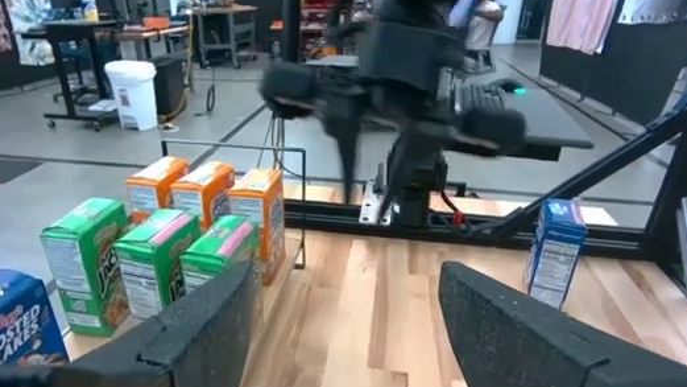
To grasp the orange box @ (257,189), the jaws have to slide left.
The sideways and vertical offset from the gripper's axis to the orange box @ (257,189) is 6.8 cm to the left and 8.8 cm down.
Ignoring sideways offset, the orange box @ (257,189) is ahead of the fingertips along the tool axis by 34.7 cm.
